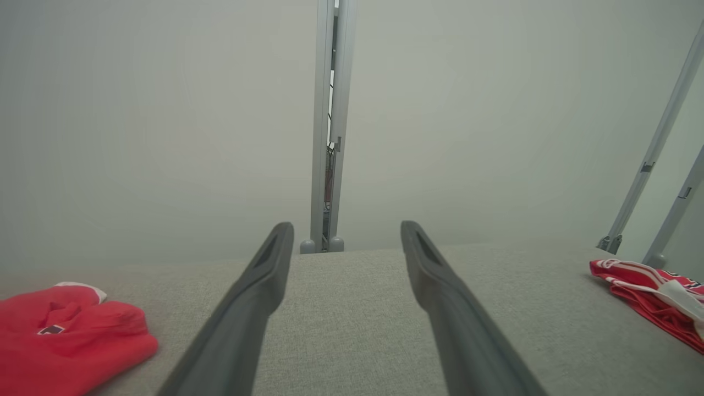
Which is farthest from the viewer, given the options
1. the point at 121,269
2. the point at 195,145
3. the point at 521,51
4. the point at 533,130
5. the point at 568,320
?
the point at 533,130

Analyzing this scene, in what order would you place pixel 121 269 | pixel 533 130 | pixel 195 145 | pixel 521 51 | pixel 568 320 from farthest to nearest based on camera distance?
pixel 533 130 > pixel 521 51 > pixel 195 145 > pixel 121 269 > pixel 568 320

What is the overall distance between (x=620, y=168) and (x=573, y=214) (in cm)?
20.5

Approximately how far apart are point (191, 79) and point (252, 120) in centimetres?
12.8

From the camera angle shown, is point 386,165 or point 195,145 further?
point 386,165

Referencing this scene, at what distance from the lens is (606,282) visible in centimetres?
38.7

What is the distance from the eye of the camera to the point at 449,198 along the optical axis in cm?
73.8

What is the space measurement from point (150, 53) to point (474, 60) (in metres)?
0.659

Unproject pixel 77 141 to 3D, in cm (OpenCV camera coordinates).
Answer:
(-52.6, -13.0, 49.3)

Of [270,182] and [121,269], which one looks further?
[270,182]

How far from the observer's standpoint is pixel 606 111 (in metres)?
0.739

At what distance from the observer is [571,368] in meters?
0.236

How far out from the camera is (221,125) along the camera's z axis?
0.542 meters

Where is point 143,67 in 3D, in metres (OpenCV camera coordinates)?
(-0.379, -0.257, 0.476)

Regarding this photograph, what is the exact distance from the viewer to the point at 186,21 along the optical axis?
1.521 ft

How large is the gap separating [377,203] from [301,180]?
20.5cm

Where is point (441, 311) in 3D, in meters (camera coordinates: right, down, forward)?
(0.024, 0.027, 0.071)

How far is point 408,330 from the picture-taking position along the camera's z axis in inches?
10.43

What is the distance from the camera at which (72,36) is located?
432 millimetres

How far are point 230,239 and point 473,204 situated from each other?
649 mm

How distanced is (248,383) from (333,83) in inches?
23.48

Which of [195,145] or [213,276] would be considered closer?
[213,276]

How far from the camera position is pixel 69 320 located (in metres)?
0.210
